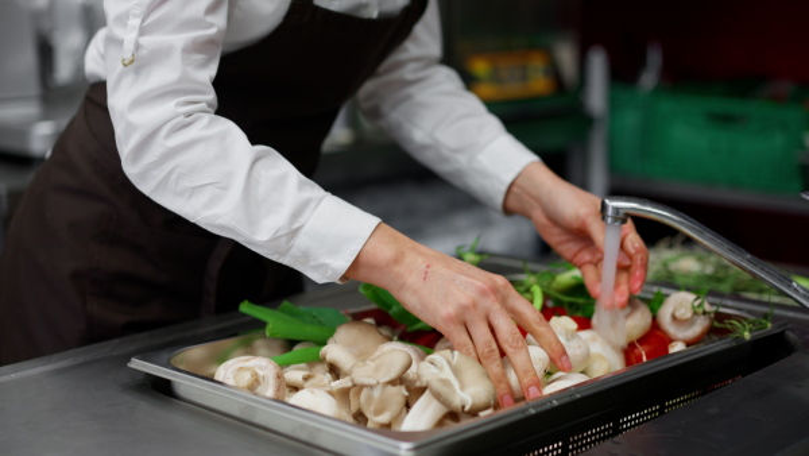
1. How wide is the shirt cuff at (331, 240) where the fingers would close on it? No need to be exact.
0.1 m.
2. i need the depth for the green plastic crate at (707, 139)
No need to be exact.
3.5 m.
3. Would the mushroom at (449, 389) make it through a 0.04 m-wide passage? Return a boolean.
False
